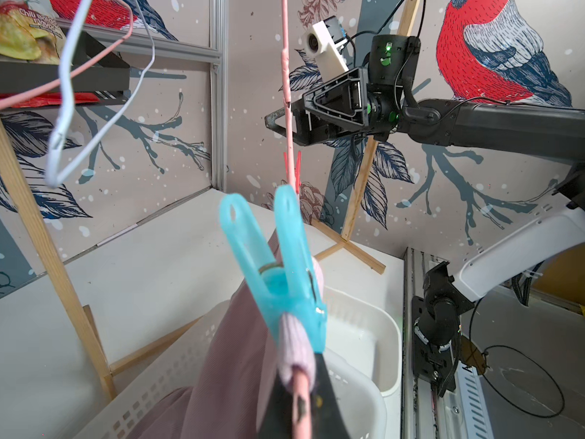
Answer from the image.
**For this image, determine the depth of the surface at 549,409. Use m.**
0.432 metres.

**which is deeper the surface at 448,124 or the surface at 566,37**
The surface at 566,37.

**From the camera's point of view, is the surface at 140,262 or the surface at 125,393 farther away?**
The surface at 140,262.

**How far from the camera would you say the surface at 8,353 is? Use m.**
0.383 metres.

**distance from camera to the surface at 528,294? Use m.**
0.675 metres.

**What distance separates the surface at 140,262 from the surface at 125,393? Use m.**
0.359 metres.

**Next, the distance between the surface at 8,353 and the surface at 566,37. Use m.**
1.129 metres.

